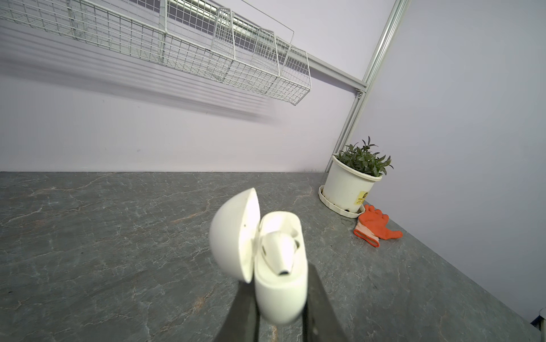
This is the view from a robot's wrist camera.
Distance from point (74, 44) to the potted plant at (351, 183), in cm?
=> approximately 70.9 centimeters
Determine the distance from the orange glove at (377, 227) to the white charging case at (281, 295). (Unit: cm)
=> approximately 61.9 centimeters
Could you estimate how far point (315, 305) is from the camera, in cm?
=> approximately 6.9 centimeters
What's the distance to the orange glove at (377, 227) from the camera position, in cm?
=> approximately 58.8 centimeters
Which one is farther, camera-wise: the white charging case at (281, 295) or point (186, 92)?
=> point (186, 92)
